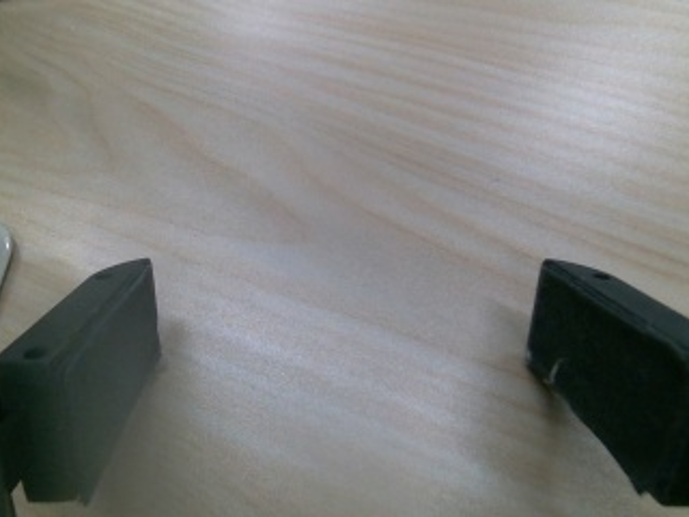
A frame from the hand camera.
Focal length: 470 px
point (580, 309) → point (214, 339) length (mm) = 71
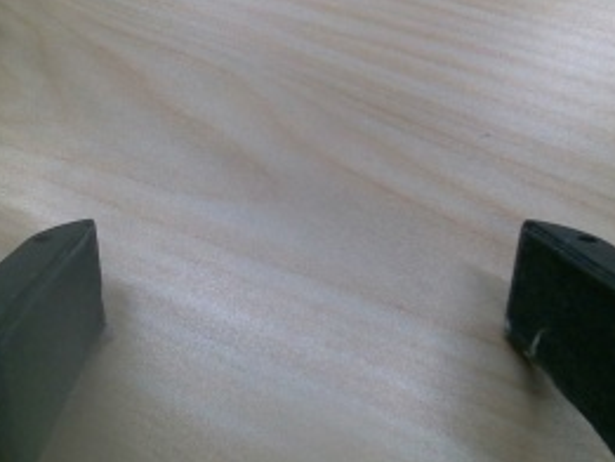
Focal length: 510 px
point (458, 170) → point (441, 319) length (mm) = 37
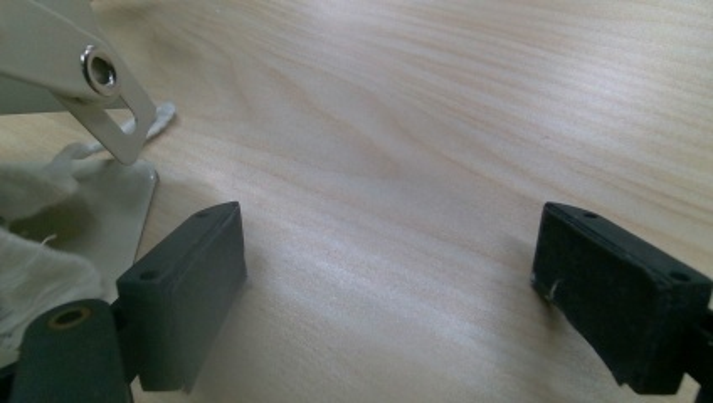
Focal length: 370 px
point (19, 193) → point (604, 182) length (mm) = 182
